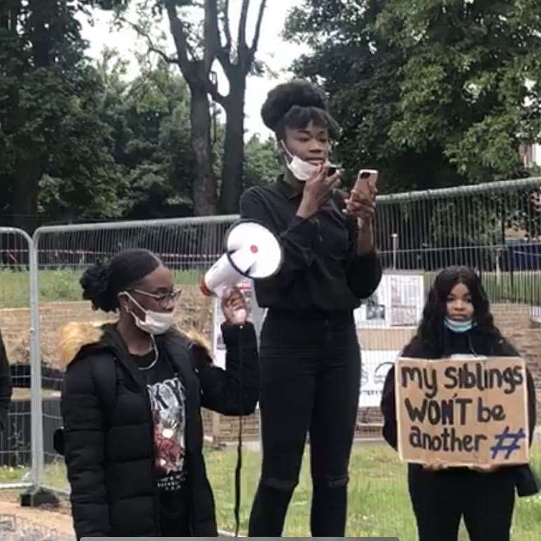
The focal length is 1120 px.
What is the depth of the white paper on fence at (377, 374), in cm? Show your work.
Opposite edges: (378, 350), (378, 406)
Physical size ≈ 30.7 cm
Size in the image = 406 − 350 = 56 px
Distance from the camera = focal length × physical size ÷ size in the image = 1120 × 30.7 ÷ 56 = 614.0 cm
